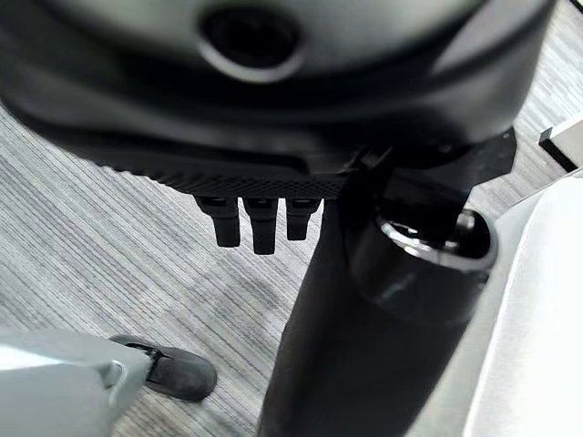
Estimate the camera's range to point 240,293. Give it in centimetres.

About 53.4 cm.

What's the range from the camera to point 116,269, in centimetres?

About 50.4 cm.

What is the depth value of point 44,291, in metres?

About 0.475 m.

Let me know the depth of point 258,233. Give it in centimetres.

About 15.9 cm.

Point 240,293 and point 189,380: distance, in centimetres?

About 16.1 cm.

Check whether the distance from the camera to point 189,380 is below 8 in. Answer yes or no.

No.

